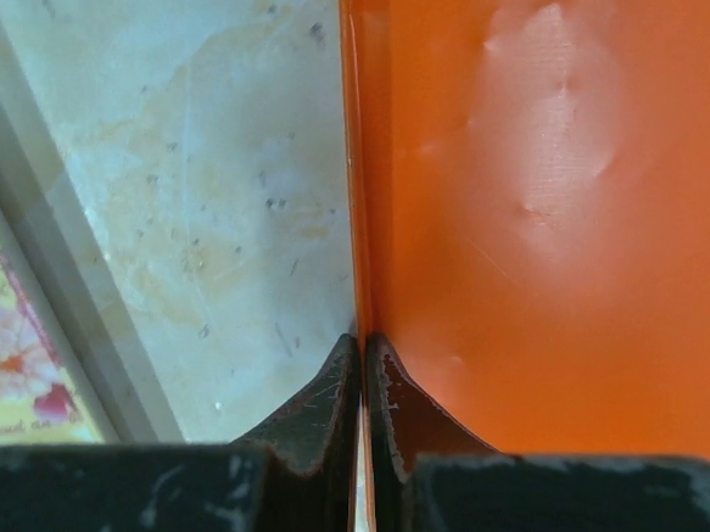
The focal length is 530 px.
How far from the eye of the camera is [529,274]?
5.56 inches

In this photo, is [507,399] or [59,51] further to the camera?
[507,399]

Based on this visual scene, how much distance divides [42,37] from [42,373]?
8.9 cm

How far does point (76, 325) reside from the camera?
0.487 feet

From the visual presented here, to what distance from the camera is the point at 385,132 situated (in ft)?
0.416

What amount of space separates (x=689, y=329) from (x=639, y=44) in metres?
0.083

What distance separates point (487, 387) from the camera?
157 millimetres

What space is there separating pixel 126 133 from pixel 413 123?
0.068 meters

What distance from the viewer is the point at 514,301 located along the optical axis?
0.145 m

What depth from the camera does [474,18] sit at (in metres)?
0.115

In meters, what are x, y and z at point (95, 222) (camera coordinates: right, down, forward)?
(-0.065, -0.011, 0.136)

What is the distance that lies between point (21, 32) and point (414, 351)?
122mm

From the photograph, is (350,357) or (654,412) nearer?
(350,357)

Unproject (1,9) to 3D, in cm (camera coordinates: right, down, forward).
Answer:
(-7.5, -5.5, 11.5)

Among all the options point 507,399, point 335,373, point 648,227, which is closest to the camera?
point 335,373

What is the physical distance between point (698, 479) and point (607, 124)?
0.366 ft

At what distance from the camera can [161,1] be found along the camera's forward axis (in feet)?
0.377

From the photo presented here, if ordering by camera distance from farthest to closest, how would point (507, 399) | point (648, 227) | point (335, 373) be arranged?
point (507, 399) > point (648, 227) > point (335, 373)

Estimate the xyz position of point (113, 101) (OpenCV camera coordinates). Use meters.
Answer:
(-0.055, -0.038, 0.124)

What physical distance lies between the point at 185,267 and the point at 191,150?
31mm

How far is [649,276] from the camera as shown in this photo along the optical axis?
141mm

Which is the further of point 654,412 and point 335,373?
point 654,412

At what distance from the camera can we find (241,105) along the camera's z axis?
0.406 feet
